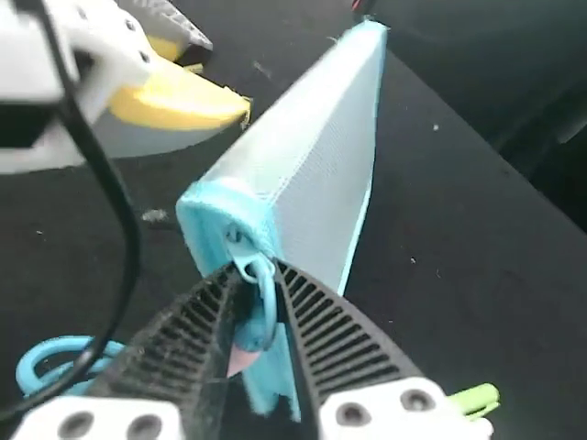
### How far is pixel (478, 236) located from pixel (76, 192)?
[A] 6.6 inches [B] 12.7 inches
[B]

### How far is pixel (535, 392) located from pixel (274, 331)?
[A] 20.3 inches [B] 10.1 inches [C] 5.0 inches [D] 40.6 inches
[B]

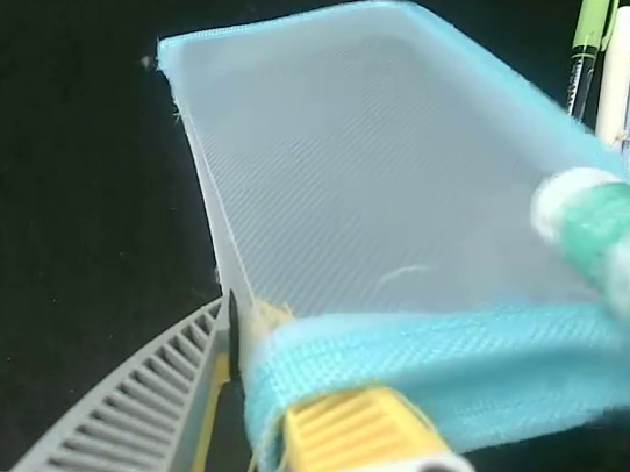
### How far is pixel (167, 233) located from pixel (564, 83)?
[A] 8.6 inches [B] 12.1 inches
[A]

### How far is pixel (113, 313) located from pixel (40, 99)?
[A] 3.2 inches [B] 4.8 inches
[B]

